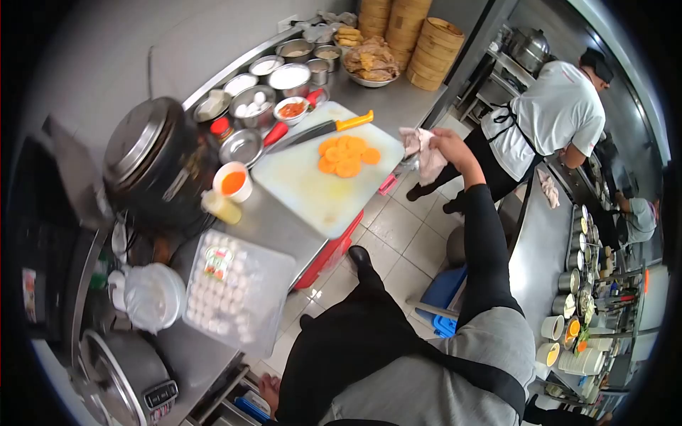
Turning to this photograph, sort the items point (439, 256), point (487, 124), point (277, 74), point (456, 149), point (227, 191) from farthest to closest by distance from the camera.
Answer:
point (439, 256), point (487, 124), point (277, 74), point (227, 191), point (456, 149)

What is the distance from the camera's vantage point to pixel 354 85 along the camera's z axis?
0.846 metres

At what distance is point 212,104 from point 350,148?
0.514 meters

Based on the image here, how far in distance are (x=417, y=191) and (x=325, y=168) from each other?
3.322 ft

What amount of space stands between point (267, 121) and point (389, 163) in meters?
0.438

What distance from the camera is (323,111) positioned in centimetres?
69.6

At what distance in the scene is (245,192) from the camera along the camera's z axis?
59.3 centimetres

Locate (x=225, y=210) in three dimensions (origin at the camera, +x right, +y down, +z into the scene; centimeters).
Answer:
(-31.2, -1.5, 52.6)

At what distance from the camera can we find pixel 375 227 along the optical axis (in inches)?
59.37

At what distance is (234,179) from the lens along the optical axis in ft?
2.008

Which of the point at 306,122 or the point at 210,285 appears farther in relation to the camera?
the point at 306,122

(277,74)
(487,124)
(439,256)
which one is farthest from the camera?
(439,256)

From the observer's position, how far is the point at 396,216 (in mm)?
1528

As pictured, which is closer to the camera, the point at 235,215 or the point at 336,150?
the point at 235,215

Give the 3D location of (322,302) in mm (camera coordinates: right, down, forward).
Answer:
(-133, 580, 1382)

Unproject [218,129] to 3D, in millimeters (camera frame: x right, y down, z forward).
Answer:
(-417, -293, 614)

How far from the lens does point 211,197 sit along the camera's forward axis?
0.470 m

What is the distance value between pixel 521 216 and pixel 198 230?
1209 millimetres

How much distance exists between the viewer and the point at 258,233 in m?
0.611

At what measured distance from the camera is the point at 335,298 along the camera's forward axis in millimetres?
1387

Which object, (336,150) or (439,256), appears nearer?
(336,150)

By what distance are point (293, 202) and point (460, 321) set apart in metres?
0.508

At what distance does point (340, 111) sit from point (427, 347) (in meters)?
0.720
